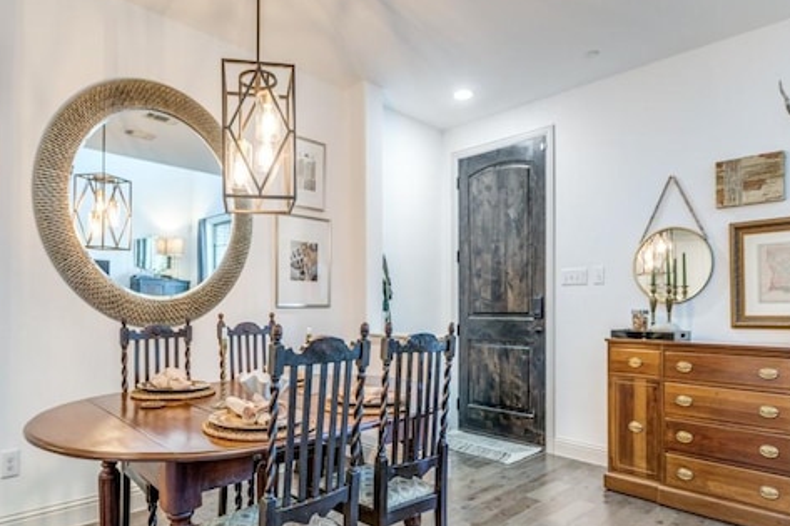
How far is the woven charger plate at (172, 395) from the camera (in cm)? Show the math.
Opposite edges: (129, 396), (215, 393)
Real size ≈ 34.3 cm
Size in the image = √((215 − 129)² + (396 − 393)²) = 86 px
Focal length ≈ 510 px
Depth = focal length × real size ÷ size in the image = 510 × 34.3 ÷ 86 = 203.4 cm
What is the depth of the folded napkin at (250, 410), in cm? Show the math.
Opposite edges: (224, 406), (269, 406)
Real size ≈ 14.2 cm
Size in the image = 269 − 224 = 45 px
Depth = focal length × real size ÷ size in the image = 510 × 14.2 ÷ 45 = 160.9 cm
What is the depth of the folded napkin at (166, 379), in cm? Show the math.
Opposite edges: (146, 382), (193, 382)
Real size ≈ 19.2 cm
Size in the image = 193 − 146 = 47 px
Depth = focal length × real size ÷ size in the image = 510 × 19.2 ÷ 47 = 208.3 cm
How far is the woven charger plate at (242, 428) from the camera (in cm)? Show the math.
Opposite edges: (203, 423), (285, 433)
Real size ≈ 25.1 cm
Size in the image = √((285 − 203)² + (433 − 423)²) = 83 px
Depth = focal length × real size ÷ size in the image = 510 × 25.1 ÷ 83 = 154.2 cm
